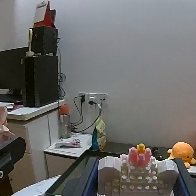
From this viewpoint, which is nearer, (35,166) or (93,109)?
(35,166)

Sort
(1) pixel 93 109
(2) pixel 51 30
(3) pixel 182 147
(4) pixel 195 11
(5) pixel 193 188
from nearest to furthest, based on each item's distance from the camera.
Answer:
(5) pixel 193 188
(3) pixel 182 147
(4) pixel 195 11
(2) pixel 51 30
(1) pixel 93 109

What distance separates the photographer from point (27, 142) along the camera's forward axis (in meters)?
1.171

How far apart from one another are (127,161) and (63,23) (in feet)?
5.375

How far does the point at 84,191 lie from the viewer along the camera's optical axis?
78 millimetres

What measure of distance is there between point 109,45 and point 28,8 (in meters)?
0.948

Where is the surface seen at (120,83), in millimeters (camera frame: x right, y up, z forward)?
(172, 109, 1459)

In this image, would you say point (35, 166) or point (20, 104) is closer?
point (35, 166)

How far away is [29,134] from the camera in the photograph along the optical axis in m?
1.170

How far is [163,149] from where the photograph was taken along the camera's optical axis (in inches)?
52.42

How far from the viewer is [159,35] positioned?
51.73 inches

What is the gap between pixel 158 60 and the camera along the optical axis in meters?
1.340

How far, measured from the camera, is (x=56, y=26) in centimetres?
157.8

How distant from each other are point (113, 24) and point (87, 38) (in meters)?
0.228

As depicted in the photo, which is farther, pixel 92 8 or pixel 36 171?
pixel 92 8

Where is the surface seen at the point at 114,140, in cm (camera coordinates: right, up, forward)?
(12.8, -34.8, 154.1)

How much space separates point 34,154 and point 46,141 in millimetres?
158

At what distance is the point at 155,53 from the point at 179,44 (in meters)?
0.194

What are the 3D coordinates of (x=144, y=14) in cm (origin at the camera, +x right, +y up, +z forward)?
(32.2, 63.4, 132.7)

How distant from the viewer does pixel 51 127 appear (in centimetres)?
141.4

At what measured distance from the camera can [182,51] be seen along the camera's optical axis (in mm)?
1273

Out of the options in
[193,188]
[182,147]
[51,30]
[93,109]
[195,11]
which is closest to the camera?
[193,188]

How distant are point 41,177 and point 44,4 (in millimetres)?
1274
